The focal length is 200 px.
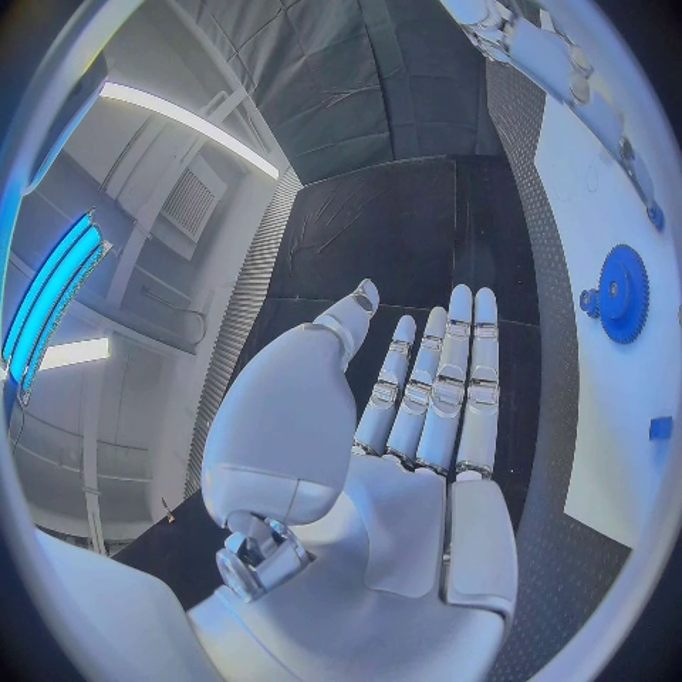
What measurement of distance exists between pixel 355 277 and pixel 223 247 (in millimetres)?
1532

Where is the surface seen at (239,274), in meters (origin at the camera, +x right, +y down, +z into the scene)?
(-0.894, -0.463, 1.464)

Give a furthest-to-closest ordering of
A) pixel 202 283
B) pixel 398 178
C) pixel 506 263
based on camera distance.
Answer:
1. pixel 202 283
2. pixel 398 178
3. pixel 506 263

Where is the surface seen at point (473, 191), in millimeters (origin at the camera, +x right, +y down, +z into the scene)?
(599, -558, 655)

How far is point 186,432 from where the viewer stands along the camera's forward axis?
119.7 cm

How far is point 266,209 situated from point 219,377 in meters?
1.328

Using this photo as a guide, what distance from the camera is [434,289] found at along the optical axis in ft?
2.129

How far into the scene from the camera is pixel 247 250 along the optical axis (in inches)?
60.44

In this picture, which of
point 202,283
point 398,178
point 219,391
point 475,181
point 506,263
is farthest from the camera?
point 202,283

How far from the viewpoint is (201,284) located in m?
1.457

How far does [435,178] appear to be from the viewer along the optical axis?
2.516ft

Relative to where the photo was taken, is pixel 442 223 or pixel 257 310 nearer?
pixel 442 223

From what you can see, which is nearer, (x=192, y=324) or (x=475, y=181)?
(x=475, y=181)

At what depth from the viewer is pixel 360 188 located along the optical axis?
38.31 inches

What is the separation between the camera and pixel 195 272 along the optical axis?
1.454 m

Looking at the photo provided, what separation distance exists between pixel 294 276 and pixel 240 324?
0.534 metres

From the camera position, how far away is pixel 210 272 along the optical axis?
1.505 m

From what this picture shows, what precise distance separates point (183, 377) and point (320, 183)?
164.3cm

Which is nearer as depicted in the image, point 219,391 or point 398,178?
point 398,178

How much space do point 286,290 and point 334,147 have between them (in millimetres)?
795

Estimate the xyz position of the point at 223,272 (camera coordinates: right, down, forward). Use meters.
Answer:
(-1.118, -0.526, 1.540)

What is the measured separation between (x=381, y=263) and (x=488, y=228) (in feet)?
1.558

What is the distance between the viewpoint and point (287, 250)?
3.664 ft
